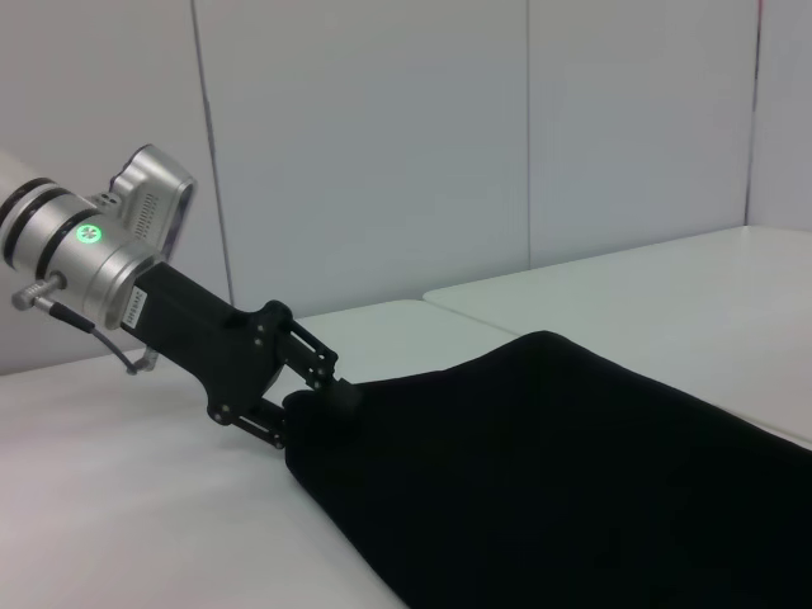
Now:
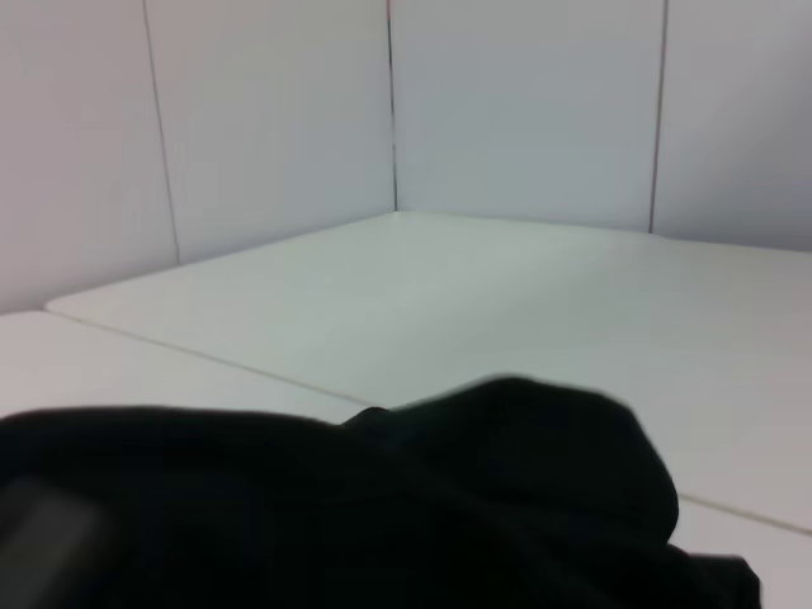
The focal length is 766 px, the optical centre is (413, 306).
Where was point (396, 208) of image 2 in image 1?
[746, 222]
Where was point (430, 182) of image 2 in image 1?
[789, 196]
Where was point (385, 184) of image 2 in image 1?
[735, 198]
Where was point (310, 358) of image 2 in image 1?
[672, 367]
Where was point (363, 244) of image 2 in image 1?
[712, 258]
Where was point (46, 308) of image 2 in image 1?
[423, 298]
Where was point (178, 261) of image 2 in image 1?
[528, 265]
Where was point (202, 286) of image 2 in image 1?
[554, 289]
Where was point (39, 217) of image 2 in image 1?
[424, 220]
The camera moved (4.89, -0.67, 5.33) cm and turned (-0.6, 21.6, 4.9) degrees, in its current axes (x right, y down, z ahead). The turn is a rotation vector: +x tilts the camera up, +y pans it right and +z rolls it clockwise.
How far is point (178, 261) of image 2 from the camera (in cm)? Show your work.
Match in image 1: (528, 265)
Lens distortion: small
Without the rotation = (528, 265) rotated by (0.6, -21.6, -4.9) degrees = (231, 259)
Disparity in x = 231 - 178 = 53 px
Pixels from centre = 231 - 413 = -182 px
Depth = (focal length × move right - pixels from centre × move ahead) / disparity = (766 × 4.89 - (-182) × 5.33) / 53 = (3745.74 - (-970.06)) / 53 = 4715.8 / 53 = 89.0 cm
